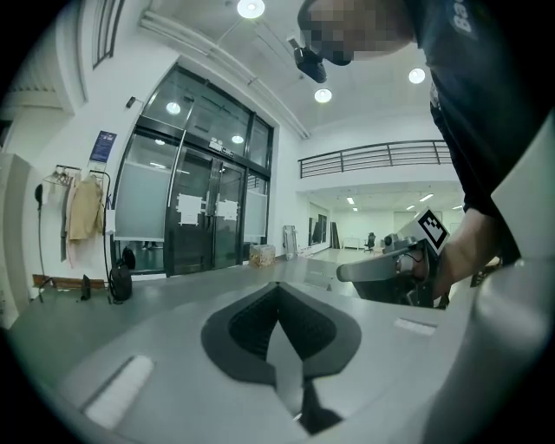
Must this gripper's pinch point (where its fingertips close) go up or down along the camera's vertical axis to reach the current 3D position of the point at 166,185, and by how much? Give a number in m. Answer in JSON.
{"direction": "up", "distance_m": 0.634}

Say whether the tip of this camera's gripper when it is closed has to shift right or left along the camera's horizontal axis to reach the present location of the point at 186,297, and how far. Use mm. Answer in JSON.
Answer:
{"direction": "left", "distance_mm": 1178}

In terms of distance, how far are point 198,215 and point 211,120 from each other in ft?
7.28

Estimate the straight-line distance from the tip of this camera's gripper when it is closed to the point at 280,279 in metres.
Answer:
2.49

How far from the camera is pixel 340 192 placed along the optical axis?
164.52 inches

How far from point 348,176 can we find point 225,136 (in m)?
3.53

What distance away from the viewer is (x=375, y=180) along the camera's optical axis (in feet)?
9.76

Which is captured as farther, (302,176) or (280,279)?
(302,176)

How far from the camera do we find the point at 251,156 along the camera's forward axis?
3.50m

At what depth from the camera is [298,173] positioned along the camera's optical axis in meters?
4.79

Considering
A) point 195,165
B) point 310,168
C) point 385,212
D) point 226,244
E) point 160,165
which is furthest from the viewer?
point 385,212

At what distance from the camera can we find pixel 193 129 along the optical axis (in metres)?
2.10

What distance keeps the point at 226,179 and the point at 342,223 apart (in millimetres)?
7762

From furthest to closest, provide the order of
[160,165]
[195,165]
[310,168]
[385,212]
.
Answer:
1. [385,212]
2. [310,168]
3. [195,165]
4. [160,165]

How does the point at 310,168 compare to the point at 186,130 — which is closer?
the point at 186,130

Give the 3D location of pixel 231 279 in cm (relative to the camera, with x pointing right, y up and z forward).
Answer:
(-82.4, -109.3, 215.4)

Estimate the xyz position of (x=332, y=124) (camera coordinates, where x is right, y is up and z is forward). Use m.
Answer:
(2.073, 3.536, 4.030)

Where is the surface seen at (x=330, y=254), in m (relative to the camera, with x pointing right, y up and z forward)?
(2.602, -1.720, 5.932)

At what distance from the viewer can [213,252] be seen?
2.53 metres

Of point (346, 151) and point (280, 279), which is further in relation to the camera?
point (346, 151)

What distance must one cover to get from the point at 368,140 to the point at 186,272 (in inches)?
227.61

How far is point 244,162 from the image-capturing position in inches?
121.05

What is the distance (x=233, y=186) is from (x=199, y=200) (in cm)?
89.2

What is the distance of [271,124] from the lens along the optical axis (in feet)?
12.88

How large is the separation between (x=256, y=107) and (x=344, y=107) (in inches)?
113.76

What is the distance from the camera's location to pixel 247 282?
2130 mm

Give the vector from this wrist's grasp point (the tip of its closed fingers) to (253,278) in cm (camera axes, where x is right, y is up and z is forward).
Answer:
(-44.6, -107.3, 219.8)
